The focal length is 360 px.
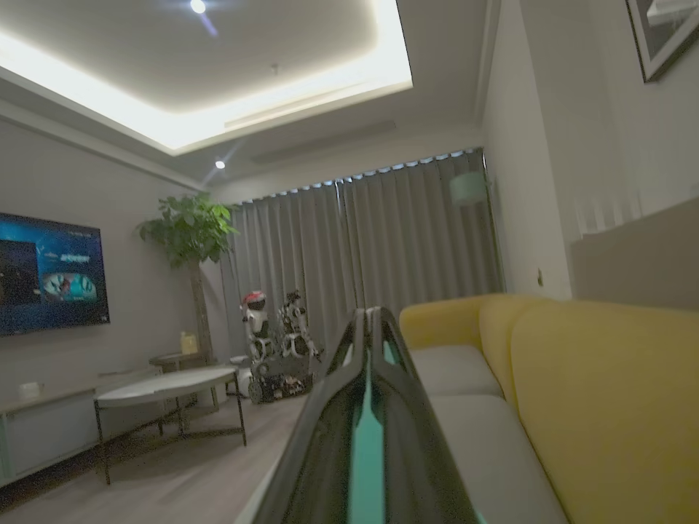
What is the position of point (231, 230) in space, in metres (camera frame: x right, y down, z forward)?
(-1.192, -0.314, 3.708)

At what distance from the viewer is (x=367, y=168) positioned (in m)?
3.873

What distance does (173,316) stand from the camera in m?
3.389

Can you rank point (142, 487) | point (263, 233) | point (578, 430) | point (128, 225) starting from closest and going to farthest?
1. point (578, 430)
2. point (142, 487)
3. point (128, 225)
4. point (263, 233)

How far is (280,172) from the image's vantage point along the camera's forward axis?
13.568ft

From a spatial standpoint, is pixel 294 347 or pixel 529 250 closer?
pixel 529 250

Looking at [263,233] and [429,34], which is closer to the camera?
[429,34]

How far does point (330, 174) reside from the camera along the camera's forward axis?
13.043ft

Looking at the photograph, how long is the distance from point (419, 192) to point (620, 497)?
3.497 meters

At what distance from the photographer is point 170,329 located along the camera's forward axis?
3317 mm

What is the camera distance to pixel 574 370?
60.8cm

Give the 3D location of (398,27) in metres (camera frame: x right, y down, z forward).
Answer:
(0.316, -1.498, 2.374)

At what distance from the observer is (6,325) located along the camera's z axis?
2037 mm

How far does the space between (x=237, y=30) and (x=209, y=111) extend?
93.4 centimetres

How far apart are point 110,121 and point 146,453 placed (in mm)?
2364

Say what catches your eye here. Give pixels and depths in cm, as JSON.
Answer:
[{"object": "round table", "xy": [167, 386], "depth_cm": 202.0}]

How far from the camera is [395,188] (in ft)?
12.497

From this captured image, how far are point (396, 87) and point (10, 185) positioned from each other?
8.651 feet
